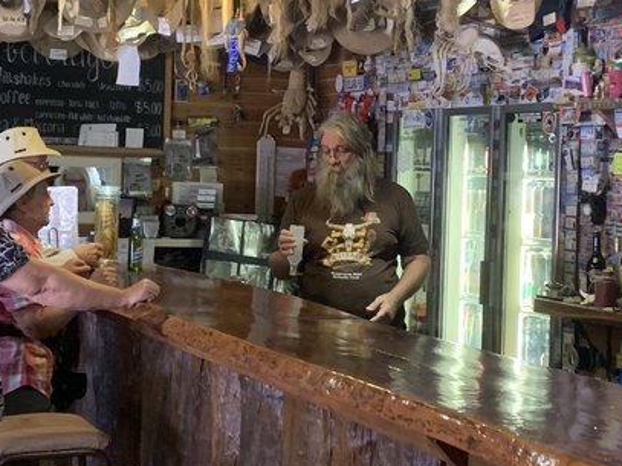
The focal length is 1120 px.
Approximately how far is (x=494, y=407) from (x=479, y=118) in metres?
5.12

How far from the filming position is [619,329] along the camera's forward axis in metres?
5.64

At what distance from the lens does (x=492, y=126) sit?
21.9ft

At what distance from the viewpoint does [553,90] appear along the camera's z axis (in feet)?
20.4

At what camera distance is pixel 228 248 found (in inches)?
313

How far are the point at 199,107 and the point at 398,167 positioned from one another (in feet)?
6.38

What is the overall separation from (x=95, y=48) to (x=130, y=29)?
24.1 inches

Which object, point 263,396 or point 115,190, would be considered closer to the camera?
point 263,396

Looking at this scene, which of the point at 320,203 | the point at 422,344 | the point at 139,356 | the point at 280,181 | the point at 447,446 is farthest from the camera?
the point at 280,181

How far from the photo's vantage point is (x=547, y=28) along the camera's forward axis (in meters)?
6.00

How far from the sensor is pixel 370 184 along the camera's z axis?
185 inches

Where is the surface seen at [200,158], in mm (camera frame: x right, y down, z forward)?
(-867, -590, 8784)

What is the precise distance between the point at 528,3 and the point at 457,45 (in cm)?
174

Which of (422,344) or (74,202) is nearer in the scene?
(422,344)

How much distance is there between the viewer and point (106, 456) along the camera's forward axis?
10.4 feet

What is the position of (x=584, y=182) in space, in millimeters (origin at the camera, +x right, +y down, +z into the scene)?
(1456, -269, 5955)

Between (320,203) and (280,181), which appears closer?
(320,203)

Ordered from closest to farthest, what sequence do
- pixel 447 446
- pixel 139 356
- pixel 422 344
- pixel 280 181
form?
1. pixel 447 446
2. pixel 422 344
3. pixel 139 356
4. pixel 280 181

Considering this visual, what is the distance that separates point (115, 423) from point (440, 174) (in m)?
3.69

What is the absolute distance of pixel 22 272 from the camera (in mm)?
2939

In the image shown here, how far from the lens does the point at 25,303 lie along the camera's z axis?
3.58 metres

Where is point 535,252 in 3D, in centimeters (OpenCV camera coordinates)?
(132, 12, 659)

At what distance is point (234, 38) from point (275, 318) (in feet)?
11.0
